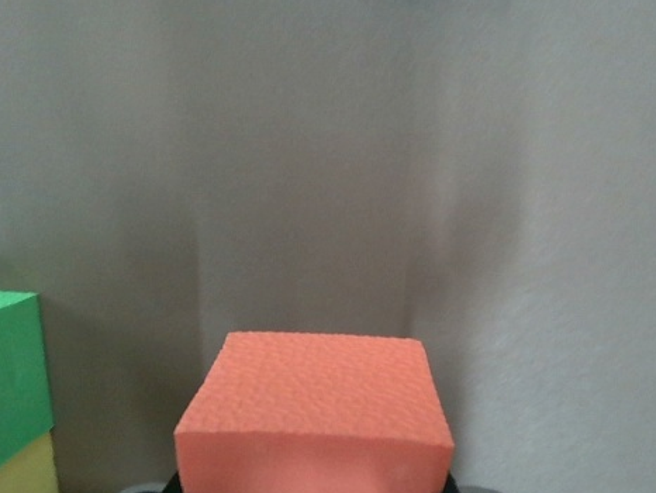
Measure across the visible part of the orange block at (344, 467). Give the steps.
Actual size ≈ 5.8 cm
Edges: (179, 467), (448, 467)
Size in pixels = 448 - 179 = 269 px
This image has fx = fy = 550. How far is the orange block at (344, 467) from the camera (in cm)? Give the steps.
Depth = focal length * actual size / size in pixels = 550 * 5.8 / 269 = 11.9 cm
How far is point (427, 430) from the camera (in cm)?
11.9
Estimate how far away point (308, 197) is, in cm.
19.9
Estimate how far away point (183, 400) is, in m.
0.225
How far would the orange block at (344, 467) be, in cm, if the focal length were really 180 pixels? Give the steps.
Depth = focal length * actual size / size in pixels = 180 * 5.8 / 269 = 3.9 cm
